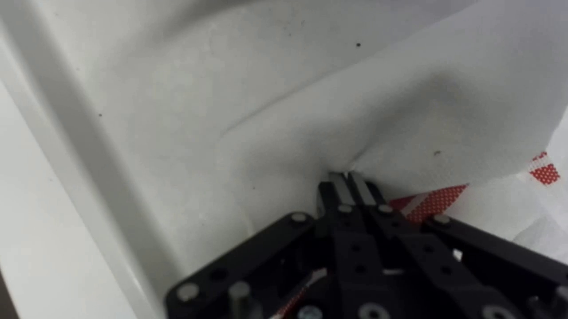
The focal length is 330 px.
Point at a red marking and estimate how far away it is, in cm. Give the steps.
Location: (440, 198)
Edge pixels: (429, 193), (445, 210)
Span in pixels = √((445 - 429)² + (210 - 193)²) = 23 px
Real span ≈ 1.2 cm
Distance from the camera = focal length · real span / span in pixels = 330 · 1.2 / 23 = 17.2 cm
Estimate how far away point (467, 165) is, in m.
0.164
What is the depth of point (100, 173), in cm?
17.1
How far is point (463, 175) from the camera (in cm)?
16.6
